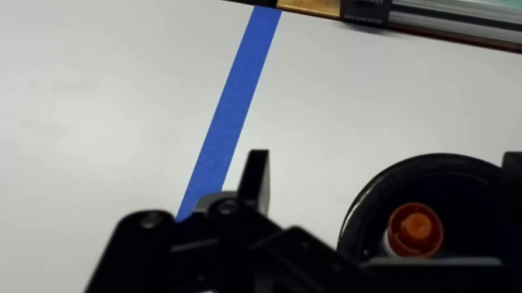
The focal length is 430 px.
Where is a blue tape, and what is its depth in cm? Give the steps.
Location: (228, 119)
Edges: (215, 110), (244, 121)
Size in the image = √((244 - 215)² + (121 - 110)²) = 31 px
True size ≈ 2.3 cm
Depth = focal length × true size / size in the image = 430 × 2.3 / 31 = 31.9 cm
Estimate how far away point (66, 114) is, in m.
0.320
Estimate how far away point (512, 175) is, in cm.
15.0
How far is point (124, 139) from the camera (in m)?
0.310
